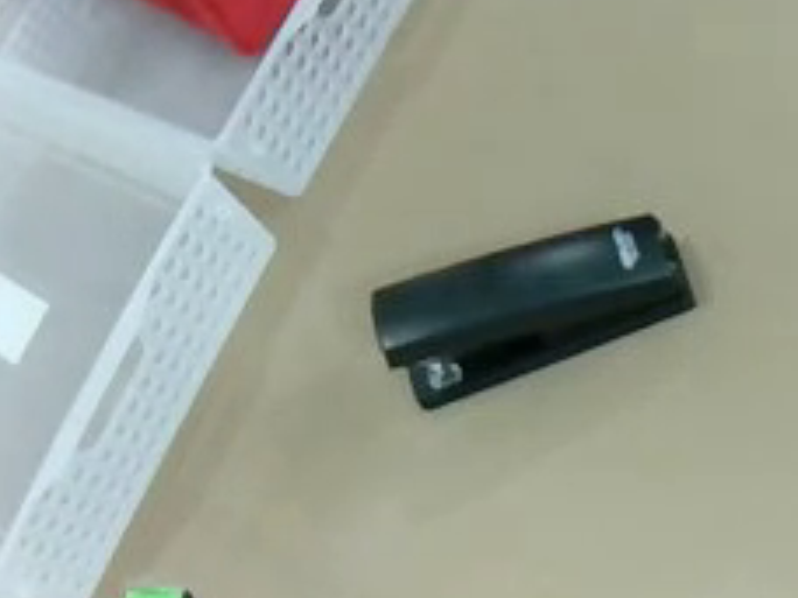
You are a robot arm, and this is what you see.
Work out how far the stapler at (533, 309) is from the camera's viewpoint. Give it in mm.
462 millimeters
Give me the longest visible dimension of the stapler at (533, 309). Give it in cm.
11.5 centimeters
